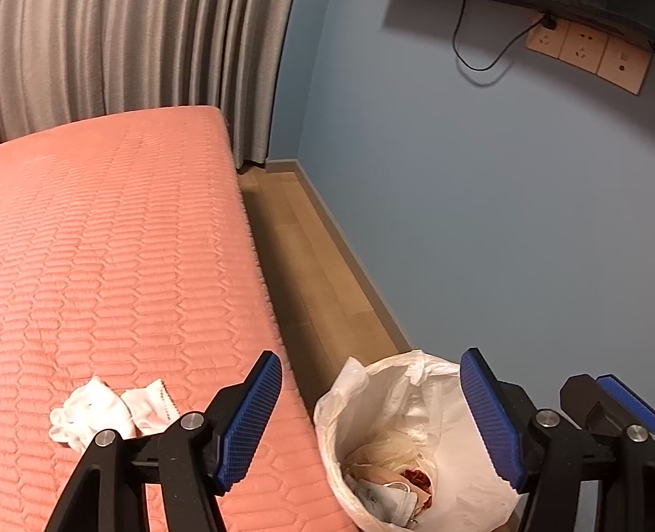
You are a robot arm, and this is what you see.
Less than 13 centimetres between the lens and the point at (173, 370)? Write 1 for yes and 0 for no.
0

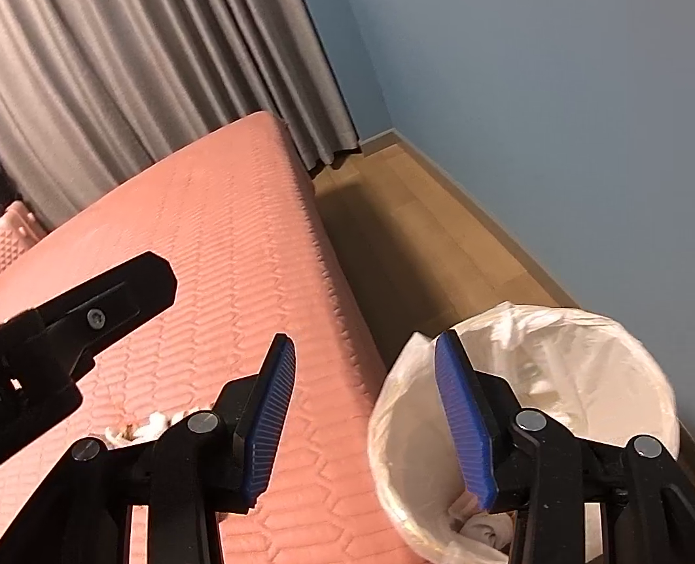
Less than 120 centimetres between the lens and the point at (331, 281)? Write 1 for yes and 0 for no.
1

